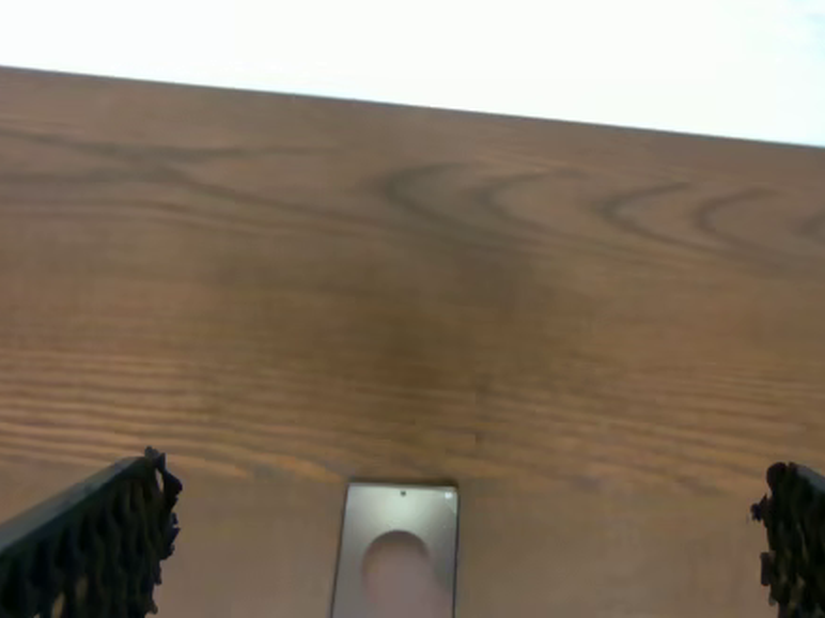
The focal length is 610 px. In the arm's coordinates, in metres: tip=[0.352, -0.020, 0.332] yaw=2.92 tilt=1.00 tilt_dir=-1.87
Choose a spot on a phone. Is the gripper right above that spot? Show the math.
Phone: at (397, 551)
Where the gripper would land: (406, 604)
Error right in the picture ~ -0.008 m
Error up in the picture ~ 0.031 m
Picture right, in the arm's axes = (cos(yaw), sin(yaw)) = (cos(2.92), sin(2.92)) = (-0.976, 0.220)
Picture up, in the arm's axes = (-sin(yaw), cos(yaw)) = (-0.220, -0.976)
Move = error right * picture right + error up * picture up = -0.008 * (-0.976, 0.220) + 0.031 * (-0.220, -0.976) = (0.001, -0.032) m
New position = tip + move = (0.352, -0.020) + (0.001, -0.032) = (0.353, -0.052) m
Distance to move = sqrt(0.001**2 + (-0.032)**2) = 0.032 m
Lined up (within 0.02 m)? 0.032 >= 0.02, so no
